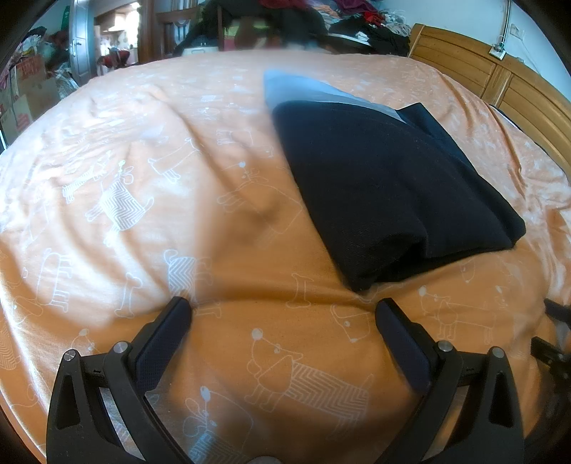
> What is the distance between the camera and the folded dark garment seen at (385,186)?
About 5.1 inches
> The surface at (400,227) vs the surface at (406,157), which is nearer the lens?
The surface at (400,227)
> Compute the depth of the orange bedsheet seen at (107,250) in camera coordinates.
About 4.1 inches
> Judging from the image, how far is the orange bedsheet seen at (107,250) from the folded dark garment seen at (385,186)?
About 7.3 inches
> how far between the bed cover seen at (250,221) and the surface at (180,169)
About 2.8 inches
